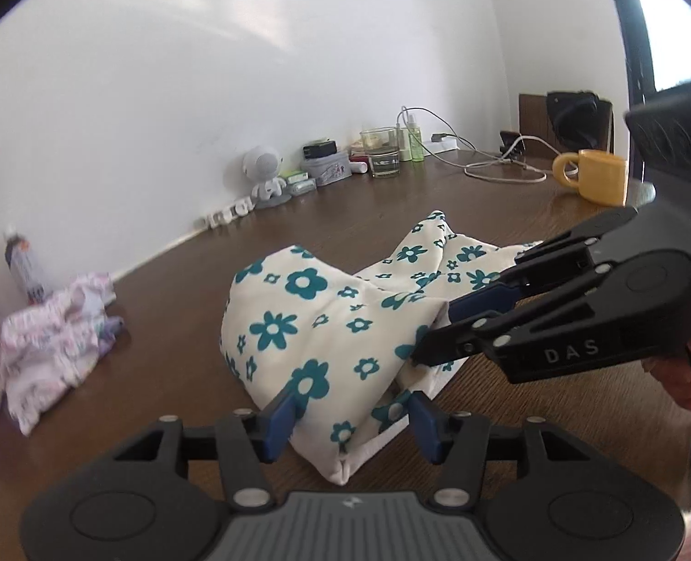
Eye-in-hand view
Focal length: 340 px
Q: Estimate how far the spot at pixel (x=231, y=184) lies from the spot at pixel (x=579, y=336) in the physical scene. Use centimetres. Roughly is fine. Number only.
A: 73
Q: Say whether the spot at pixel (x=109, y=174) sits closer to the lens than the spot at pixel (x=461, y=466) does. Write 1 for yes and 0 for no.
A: 0
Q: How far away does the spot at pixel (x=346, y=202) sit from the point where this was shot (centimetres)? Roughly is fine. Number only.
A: 61
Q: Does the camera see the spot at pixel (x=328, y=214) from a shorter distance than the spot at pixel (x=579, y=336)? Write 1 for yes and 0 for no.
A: 0
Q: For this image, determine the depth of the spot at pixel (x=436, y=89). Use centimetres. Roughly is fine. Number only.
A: 101
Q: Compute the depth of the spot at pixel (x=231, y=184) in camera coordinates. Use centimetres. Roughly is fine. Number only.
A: 70
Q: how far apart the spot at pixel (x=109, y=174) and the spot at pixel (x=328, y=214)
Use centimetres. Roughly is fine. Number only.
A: 45
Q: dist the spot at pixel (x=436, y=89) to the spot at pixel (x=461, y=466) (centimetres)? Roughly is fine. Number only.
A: 121
